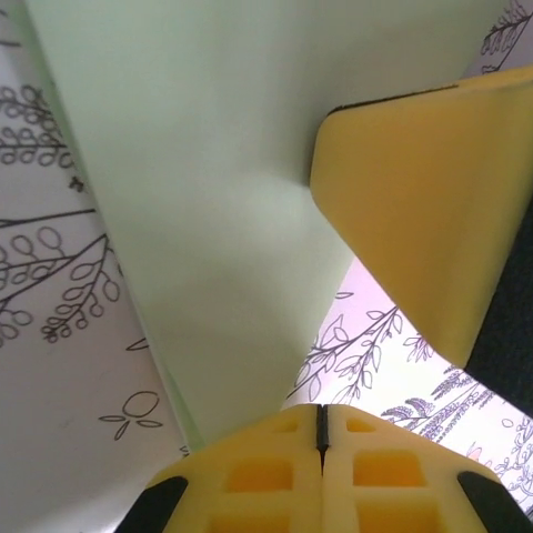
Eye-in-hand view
<question>What is the fingertip distance to the paper located at <194, 132>?</question>
<answer>Something like 65 mm.</answer>
